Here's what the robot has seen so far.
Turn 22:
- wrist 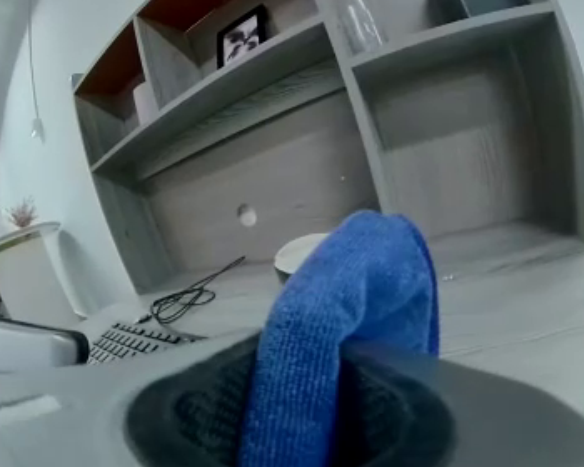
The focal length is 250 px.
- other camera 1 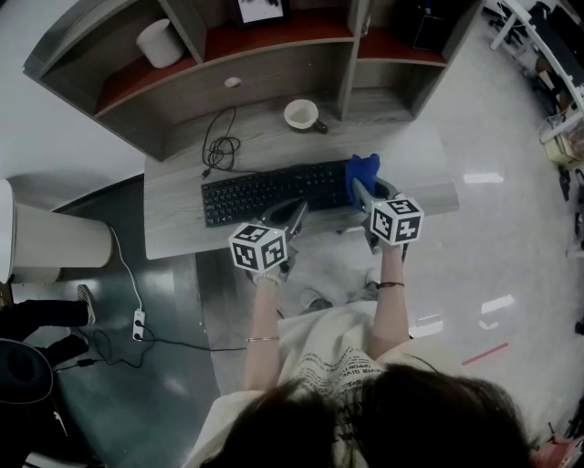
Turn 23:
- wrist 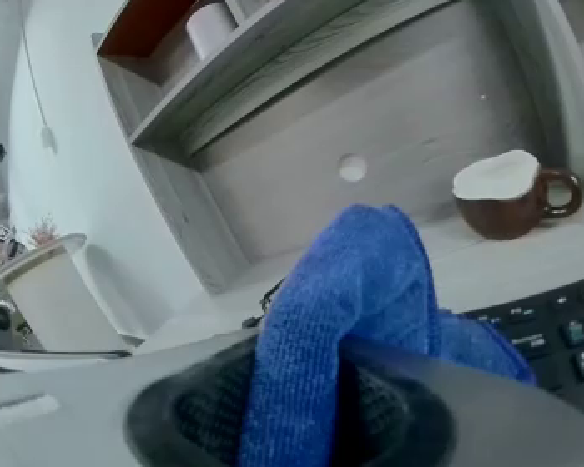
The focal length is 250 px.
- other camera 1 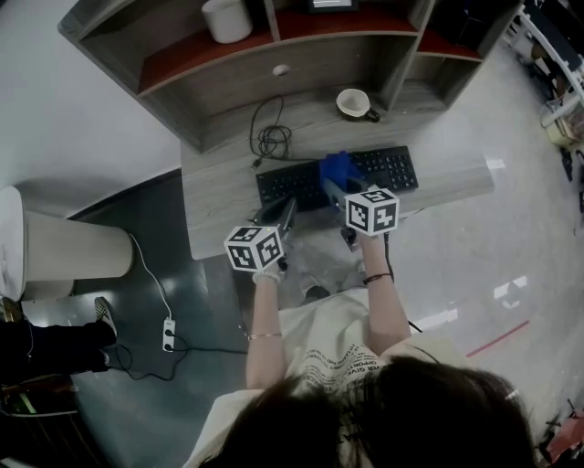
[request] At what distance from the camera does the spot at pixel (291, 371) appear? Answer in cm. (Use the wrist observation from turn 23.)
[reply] Around 7.3 centimeters
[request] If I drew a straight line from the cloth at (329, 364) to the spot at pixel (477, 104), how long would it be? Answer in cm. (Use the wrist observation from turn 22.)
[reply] Around 41.8 centimeters
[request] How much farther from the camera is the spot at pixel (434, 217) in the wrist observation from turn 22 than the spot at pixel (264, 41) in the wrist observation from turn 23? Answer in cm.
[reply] 9.9 centimeters
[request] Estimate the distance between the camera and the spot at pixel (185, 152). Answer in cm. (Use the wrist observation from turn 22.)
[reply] Around 52.7 centimeters
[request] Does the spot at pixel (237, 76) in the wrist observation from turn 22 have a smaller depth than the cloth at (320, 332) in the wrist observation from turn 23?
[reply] No
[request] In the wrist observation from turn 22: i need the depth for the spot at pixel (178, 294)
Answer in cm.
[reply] Around 47.9 centimeters
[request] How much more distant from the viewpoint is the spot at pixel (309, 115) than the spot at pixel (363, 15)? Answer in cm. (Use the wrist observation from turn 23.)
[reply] Around 12.2 centimeters
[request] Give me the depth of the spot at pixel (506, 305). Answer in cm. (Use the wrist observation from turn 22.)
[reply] Around 19.6 centimeters
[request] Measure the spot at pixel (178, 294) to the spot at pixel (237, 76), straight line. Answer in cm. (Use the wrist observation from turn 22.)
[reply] Around 41.3 centimeters
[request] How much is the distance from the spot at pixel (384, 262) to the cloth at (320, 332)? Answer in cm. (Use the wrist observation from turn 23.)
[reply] Around 3.9 centimeters
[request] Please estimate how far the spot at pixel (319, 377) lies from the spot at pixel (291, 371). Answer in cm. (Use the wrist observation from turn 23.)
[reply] Around 0.9 centimeters
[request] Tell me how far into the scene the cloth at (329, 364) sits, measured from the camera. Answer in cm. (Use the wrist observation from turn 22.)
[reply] Around 7.5 centimeters
